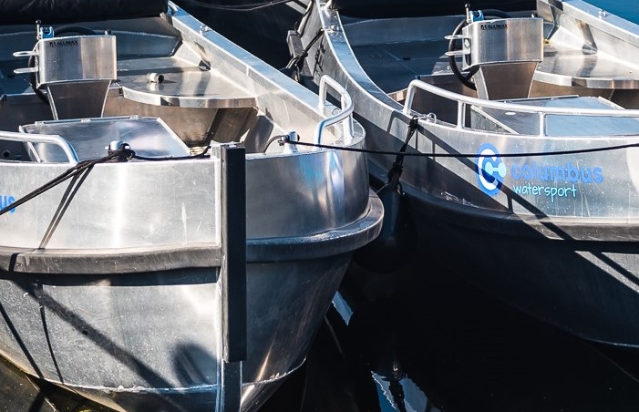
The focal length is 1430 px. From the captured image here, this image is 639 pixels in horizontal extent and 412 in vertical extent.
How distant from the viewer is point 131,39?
11531 millimetres

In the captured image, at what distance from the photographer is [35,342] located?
802cm

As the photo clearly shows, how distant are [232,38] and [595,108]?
23.2 ft

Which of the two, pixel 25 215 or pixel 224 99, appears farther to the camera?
pixel 224 99

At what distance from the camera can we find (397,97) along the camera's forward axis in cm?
1077

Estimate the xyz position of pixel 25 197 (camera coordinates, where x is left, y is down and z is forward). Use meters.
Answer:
(1.49, -0.05, 7.39)

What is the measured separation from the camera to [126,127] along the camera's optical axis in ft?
29.2

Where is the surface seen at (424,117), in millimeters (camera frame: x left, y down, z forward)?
(-676, -573, 9205)

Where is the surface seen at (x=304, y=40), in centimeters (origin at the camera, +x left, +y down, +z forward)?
(13, -137, 1187)

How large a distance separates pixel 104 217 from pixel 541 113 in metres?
2.79

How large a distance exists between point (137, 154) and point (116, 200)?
1.07 m

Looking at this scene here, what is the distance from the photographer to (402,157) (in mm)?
9347

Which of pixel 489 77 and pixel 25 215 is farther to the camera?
pixel 489 77

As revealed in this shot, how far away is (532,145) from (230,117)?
7.82ft

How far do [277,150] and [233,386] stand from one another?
1978mm

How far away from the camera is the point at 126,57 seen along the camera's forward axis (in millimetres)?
11476

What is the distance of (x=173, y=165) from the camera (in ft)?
23.8

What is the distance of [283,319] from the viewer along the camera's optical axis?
25.0ft

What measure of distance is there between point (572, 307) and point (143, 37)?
4487 mm

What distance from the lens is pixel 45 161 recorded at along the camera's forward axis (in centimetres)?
815

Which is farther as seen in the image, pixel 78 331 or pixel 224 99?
pixel 224 99
